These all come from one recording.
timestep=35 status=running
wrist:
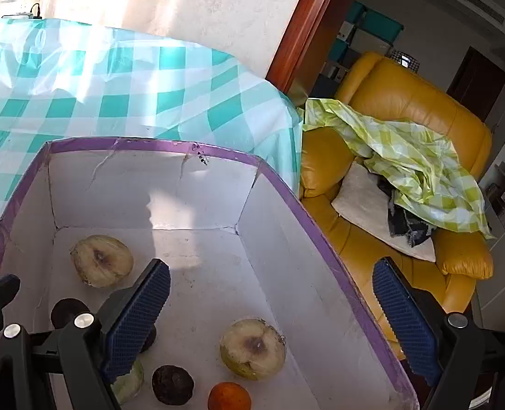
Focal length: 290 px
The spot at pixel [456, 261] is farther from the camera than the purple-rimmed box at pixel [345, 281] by 0.534 metres.
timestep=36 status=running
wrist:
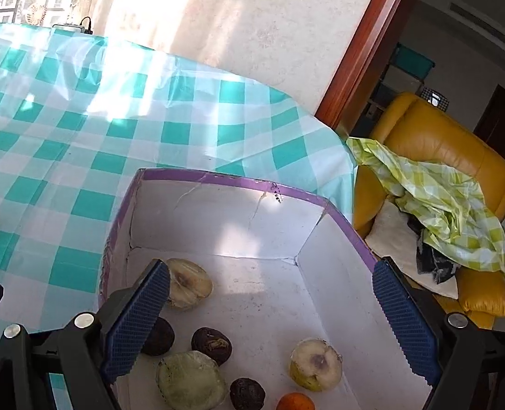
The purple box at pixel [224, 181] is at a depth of 0.322 metres.
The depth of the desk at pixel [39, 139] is 0.408 metres.
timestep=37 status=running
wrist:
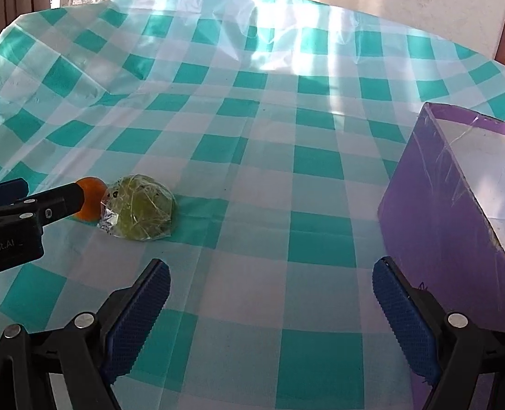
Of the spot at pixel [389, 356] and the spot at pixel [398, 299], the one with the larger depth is the spot at pixel [389, 356].
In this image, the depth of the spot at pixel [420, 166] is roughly 0.176 metres.
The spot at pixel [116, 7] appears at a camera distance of 0.482 metres.
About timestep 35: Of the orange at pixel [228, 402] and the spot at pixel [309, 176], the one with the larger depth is the spot at pixel [309, 176].
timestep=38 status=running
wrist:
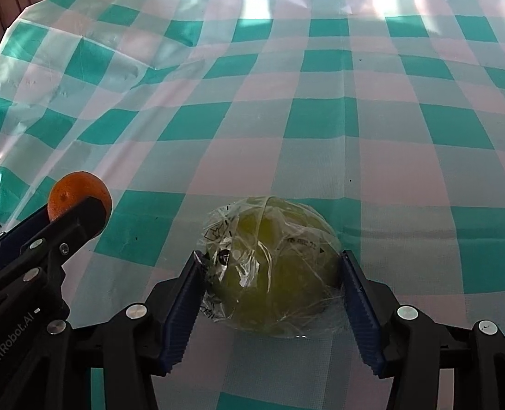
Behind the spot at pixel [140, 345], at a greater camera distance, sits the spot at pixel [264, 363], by 0.048 metres.
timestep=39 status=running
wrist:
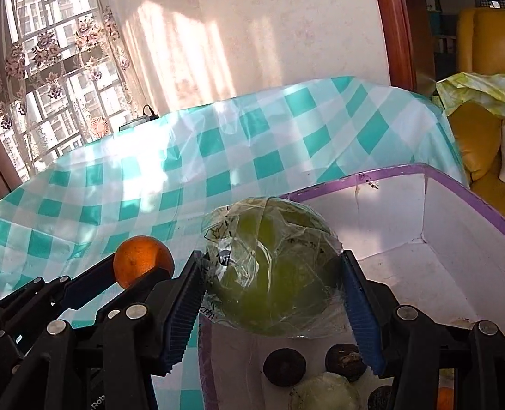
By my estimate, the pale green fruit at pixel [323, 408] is 0.185 metres from the camera.
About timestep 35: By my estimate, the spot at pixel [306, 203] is 0.888 metres from the camera.
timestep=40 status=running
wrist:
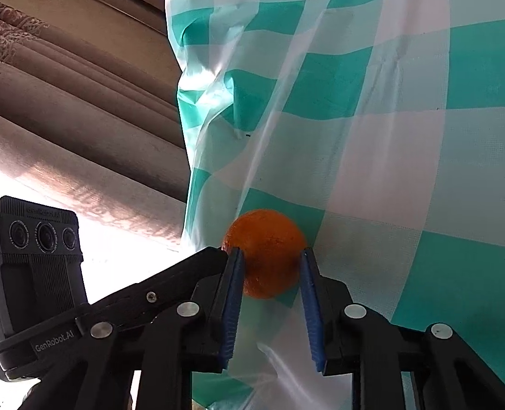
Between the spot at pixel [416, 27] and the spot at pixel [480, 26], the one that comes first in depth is the spot at pixel [480, 26].
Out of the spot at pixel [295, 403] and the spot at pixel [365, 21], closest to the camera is the spot at pixel [295, 403].
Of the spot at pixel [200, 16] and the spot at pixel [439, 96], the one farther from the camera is the spot at pixel [200, 16].
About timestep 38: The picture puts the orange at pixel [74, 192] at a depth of 0.134 metres.
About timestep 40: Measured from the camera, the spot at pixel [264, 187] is 0.174 metres away.
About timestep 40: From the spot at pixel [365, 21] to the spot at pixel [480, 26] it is 0.096 metres.
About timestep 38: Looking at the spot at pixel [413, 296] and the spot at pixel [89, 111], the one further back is the spot at pixel [89, 111].
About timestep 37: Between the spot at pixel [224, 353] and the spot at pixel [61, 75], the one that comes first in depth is the spot at pixel [224, 353].
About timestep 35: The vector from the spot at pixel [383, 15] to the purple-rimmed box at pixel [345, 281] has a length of 4.145 metres.
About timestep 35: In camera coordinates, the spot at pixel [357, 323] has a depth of 0.205 metres.
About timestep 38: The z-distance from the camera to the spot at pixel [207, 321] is 0.134 metres.
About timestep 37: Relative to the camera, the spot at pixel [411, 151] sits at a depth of 0.196 metres.
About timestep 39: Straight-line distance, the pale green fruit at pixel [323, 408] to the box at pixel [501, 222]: 0.219 metres.
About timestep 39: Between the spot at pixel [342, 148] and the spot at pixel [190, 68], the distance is 0.881 metres.
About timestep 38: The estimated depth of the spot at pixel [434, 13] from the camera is 0.285 metres.
